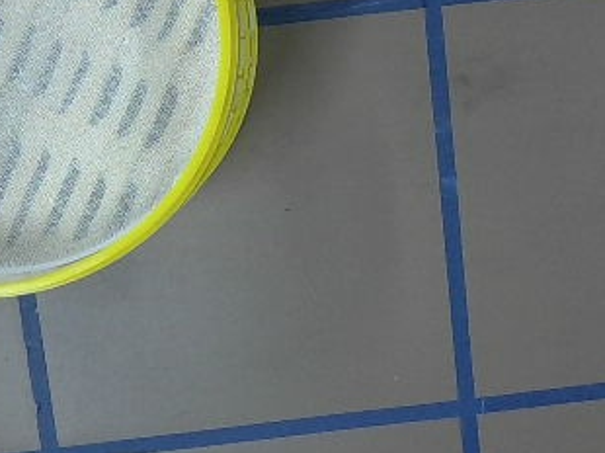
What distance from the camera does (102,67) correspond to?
1.347 ft

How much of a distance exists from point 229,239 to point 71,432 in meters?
0.148

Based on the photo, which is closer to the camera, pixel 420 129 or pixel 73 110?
pixel 73 110

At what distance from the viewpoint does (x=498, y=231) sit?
0.515 meters

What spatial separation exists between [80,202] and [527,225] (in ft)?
0.813

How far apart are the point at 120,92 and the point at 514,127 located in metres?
0.221

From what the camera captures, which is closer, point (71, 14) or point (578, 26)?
point (71, 14)

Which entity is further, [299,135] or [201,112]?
[299,135]

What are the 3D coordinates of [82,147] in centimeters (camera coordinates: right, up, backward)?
(-10.1, 3.7, -41.9)

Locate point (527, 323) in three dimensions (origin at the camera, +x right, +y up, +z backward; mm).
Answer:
(131, -56, -527)

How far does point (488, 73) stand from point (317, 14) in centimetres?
10.1

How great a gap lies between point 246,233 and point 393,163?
0.302 ft

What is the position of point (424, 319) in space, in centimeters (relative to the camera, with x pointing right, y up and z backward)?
(7.1, -5.3, -52.8)

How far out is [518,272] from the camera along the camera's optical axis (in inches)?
20.48

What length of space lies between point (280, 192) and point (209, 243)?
4.9 centimetres

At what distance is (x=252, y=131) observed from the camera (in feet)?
1.654

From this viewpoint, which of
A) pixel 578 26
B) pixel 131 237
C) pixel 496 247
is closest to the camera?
pixel 131 237

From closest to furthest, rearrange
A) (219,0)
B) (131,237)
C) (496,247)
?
(219,0), (131,237), (496,247)

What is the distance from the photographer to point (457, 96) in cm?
49.7

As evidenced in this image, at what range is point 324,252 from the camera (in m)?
0.520

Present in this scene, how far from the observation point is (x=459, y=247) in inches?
20.37

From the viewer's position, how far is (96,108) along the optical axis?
41.5 cm

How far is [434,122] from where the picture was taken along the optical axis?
500mm
